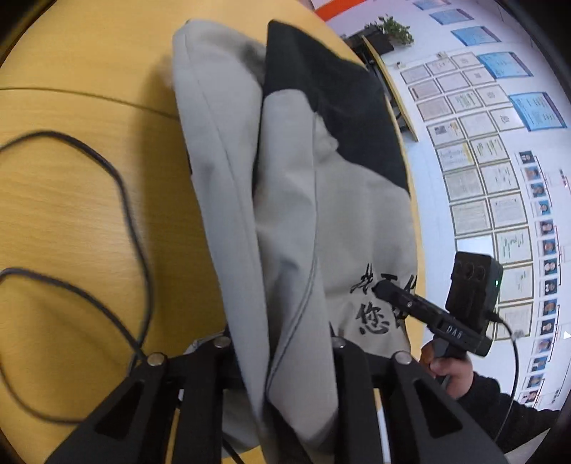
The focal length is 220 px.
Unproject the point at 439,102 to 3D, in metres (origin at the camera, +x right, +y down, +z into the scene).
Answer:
(1.518, -1.292, 1.298)

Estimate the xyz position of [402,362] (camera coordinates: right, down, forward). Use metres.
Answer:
(0.047, 0.045, 0.062)

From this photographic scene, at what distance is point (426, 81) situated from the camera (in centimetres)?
138.3

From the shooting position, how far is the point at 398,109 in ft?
4.342

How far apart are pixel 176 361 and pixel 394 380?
0.266 ft

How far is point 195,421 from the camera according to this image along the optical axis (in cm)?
4.1

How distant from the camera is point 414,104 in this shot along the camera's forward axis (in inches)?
59.70

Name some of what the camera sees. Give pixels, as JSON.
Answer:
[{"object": "round wooden table", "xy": [71, 200]}, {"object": "black cable", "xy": [129, 214]}]

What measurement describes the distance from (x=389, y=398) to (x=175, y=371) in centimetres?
7.9

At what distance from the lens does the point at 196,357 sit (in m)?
0.069

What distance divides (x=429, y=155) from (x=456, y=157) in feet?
0.843

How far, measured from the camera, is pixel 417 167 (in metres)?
1.500

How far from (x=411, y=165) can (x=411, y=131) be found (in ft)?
0.986

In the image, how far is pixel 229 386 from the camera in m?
0.069

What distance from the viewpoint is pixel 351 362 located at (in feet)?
0.215
